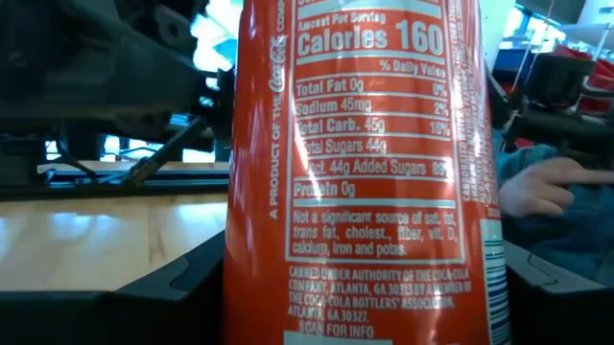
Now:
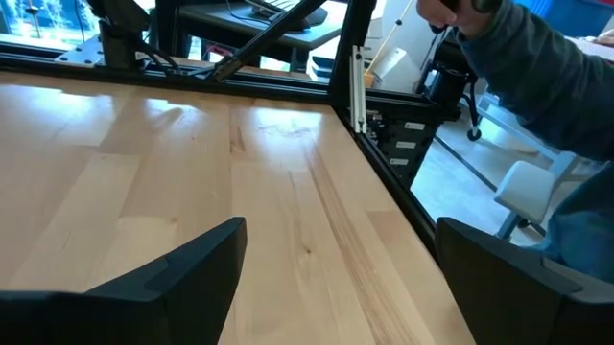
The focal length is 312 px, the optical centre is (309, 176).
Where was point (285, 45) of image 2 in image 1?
[206, 138]
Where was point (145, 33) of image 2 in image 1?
[50, 143]
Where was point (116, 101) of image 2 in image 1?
[12, 222]
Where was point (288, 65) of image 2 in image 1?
[211, 155]
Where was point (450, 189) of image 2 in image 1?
hidden
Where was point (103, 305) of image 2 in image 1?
on the gripper
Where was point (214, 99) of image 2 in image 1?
[131, 202]
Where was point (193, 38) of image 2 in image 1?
[108, 137]
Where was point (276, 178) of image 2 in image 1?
hidden
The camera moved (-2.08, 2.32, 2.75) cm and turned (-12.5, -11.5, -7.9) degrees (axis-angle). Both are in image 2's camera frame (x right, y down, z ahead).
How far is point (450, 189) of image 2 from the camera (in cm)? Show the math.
Match in image 1: hidden, so can't triangulate
Depth ~ 203.4 cm
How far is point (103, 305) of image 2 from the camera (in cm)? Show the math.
Match in image 1: it moves with the camera, so can't triangulate
Depth ~ 4.4 cm
